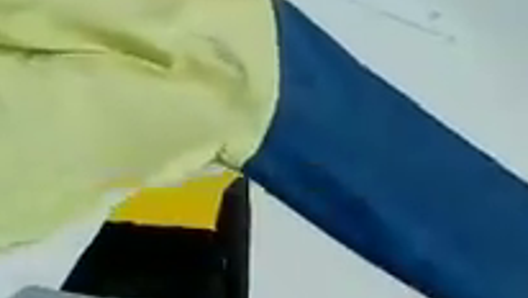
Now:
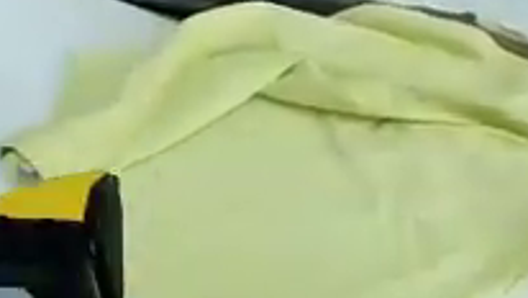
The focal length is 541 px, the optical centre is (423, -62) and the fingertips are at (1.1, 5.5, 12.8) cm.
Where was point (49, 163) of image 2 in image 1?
out of view
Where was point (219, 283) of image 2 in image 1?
out of view
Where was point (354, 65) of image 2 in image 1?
[16, 0]
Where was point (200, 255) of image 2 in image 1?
out of view
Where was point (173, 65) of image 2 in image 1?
out of view
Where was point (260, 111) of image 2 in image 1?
out of view
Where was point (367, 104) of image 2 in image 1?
[19, 36]
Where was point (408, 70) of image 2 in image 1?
[66, 2]
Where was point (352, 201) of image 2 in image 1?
out of view
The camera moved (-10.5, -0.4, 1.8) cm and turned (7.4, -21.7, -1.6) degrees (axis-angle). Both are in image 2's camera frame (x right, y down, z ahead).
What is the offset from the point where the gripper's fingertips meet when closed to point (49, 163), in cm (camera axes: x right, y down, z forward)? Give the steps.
In image 1: out of view, so can't triangulate
Depth ≈ 17.5 cm
Right of the camera ≈ -15.9 cm
Down from the camera ≈ 9.6 cm
Offset = (right, down, depth) - fingertips = (-15.9, 9.6, 17.5) - (1.1, 5.5, 12.8) = (-17.0, 4.1, 4.7) cm
Would the fingertips close on that exact spot? no
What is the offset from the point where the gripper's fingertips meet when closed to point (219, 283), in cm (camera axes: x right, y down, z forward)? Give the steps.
In image 1: out of view, so can't triangulate
Depth ≈ 16.1 cm
Right of the camera ≈ -7.6 cm
Down from the camera ≈ 12.9 cm
Offset = (right, down, depth) - fingertips = (-7.6, 12.9, 16.1) - (1.1, 5.5, 12.8) = (-8.7, 7.4, 3.3) cm
Would the fingertips close on that exact spot? no
